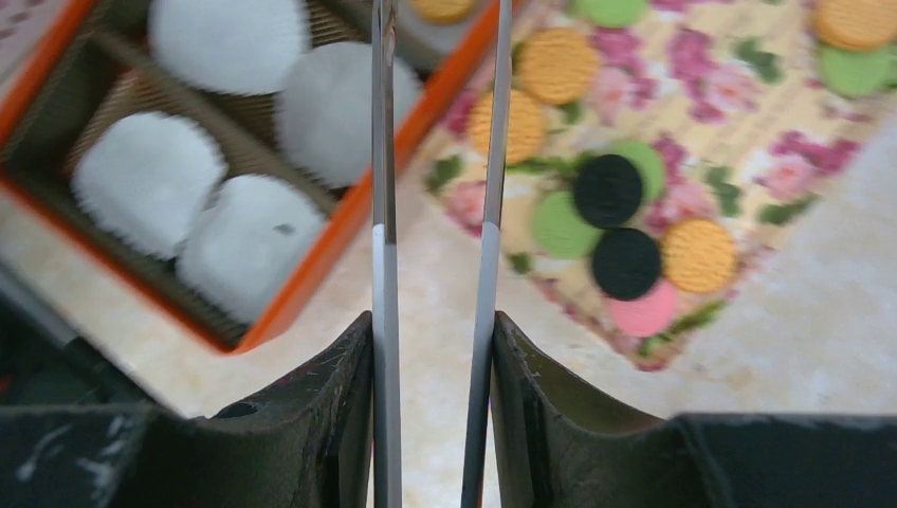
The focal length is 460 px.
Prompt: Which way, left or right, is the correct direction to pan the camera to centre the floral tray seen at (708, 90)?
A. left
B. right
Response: B.

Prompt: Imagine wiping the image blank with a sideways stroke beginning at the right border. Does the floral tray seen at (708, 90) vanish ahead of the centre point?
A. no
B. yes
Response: B.

